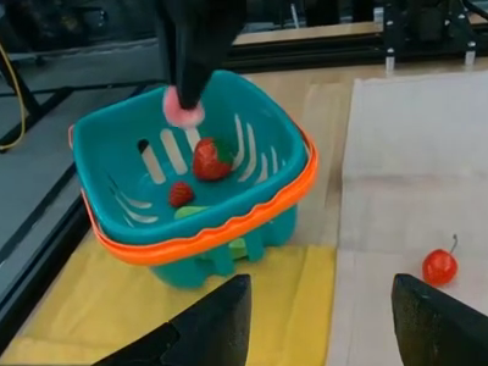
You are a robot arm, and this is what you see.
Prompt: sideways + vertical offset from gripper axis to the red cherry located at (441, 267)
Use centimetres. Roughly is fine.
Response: 10 to the right and 7 down

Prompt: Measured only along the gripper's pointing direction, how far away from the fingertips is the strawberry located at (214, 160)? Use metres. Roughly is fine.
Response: 0.30

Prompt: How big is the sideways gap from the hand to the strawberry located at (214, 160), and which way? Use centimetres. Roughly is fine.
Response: 9 to the left

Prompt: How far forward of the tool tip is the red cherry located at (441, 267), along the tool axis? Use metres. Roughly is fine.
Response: 0.16

